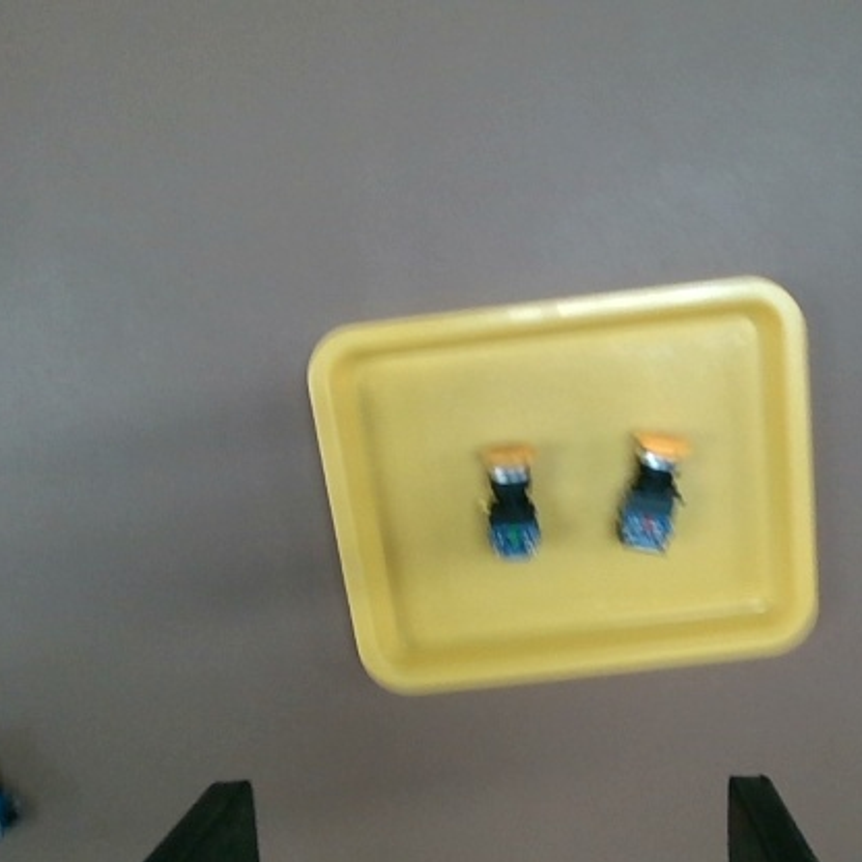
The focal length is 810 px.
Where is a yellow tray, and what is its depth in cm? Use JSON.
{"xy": [695, 361], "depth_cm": 56.2}
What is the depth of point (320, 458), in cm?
57.9
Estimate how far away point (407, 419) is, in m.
0.573
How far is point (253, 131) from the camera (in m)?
0.528
